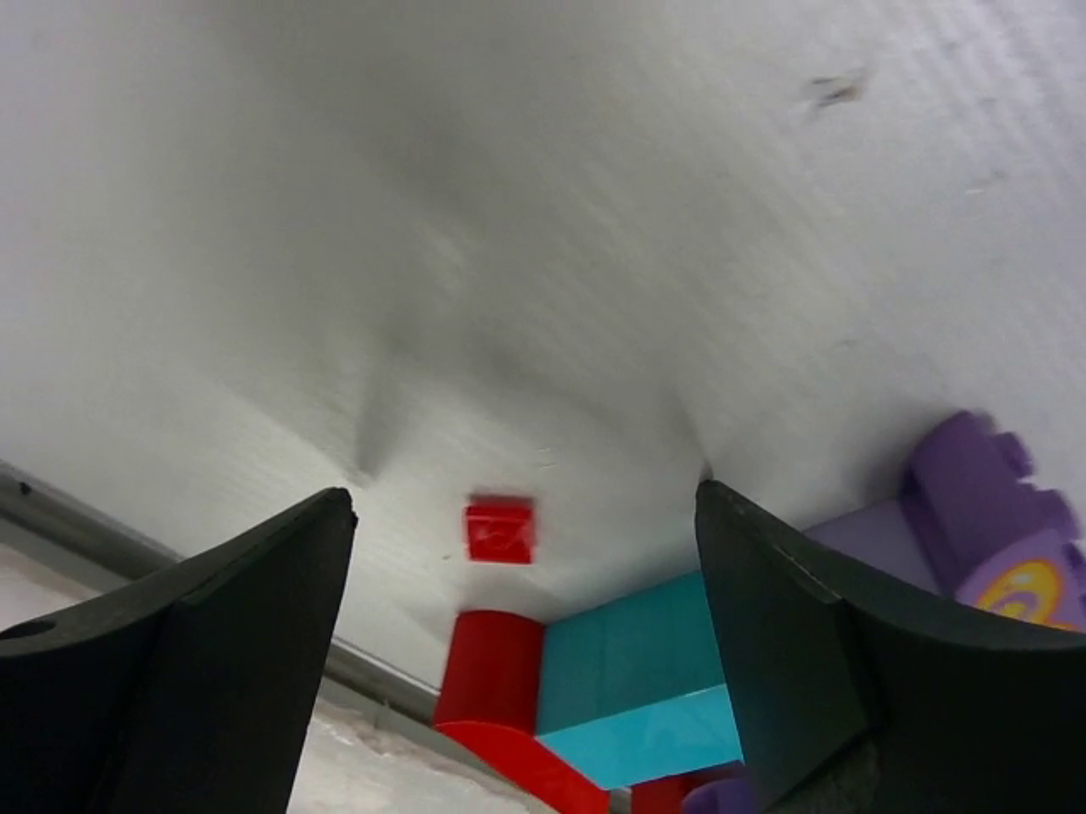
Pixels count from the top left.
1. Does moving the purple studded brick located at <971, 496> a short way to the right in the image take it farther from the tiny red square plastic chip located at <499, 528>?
yes
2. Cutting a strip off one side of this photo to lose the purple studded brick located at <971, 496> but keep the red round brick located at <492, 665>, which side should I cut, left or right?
right
